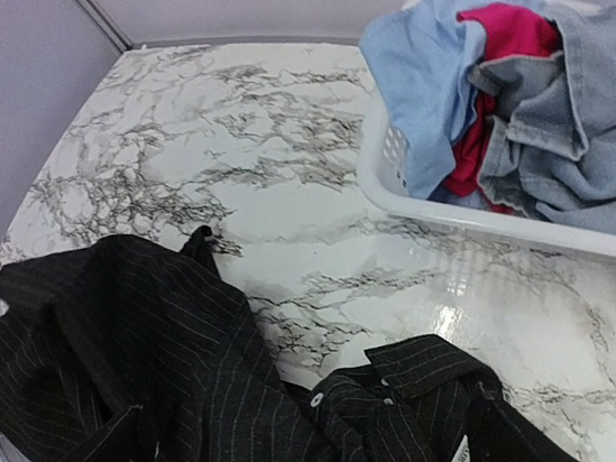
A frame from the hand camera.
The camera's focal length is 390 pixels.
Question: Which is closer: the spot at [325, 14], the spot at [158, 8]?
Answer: It looks like the spot at [325, 14] is nearer.

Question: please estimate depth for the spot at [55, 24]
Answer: The spot at [55, 24] sits about 60.7 cm away.

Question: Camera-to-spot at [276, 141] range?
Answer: It's roughly 44.8 cm from the lens.

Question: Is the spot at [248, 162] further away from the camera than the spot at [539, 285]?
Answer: yes

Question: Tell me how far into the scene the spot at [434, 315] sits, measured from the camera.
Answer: I'd estimate 30.8 cm.

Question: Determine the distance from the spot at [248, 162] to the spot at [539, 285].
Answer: Estimated: 33.6 cm.

